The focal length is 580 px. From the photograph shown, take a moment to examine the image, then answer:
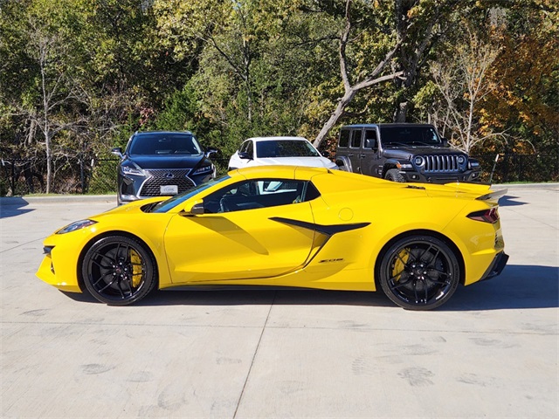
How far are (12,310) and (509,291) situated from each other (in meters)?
5.13

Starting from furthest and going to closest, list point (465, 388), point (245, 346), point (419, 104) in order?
point (419, 104) > point (245, 346) > point (465, 388)

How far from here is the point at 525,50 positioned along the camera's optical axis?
2612cm

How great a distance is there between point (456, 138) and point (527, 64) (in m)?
4.54

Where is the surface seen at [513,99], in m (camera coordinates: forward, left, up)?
(26.19, -10.59, 5.01)

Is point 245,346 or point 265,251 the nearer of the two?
point 245,346

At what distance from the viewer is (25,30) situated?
26.5 metres

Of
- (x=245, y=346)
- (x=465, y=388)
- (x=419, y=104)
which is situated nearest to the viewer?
(x=465, y=388)

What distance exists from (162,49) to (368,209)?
2563 cm

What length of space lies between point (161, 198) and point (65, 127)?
2159cm

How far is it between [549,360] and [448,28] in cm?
2066

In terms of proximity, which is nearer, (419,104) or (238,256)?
(238,256)

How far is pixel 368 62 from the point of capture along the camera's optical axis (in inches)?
963

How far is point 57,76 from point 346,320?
83.2 feet

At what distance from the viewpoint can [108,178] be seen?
775 inches

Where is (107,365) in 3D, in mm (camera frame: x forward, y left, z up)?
(4262, 1266, -1150)

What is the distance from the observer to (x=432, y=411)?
354 centimetres

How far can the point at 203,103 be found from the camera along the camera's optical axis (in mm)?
23719

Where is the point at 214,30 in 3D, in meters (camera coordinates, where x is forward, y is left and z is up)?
(23.42, 2.64, 7.24)

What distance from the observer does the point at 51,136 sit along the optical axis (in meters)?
26.2

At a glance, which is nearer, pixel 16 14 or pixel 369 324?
pixel 369 324

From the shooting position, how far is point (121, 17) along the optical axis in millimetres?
28797

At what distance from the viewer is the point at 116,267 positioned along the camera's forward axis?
570cm
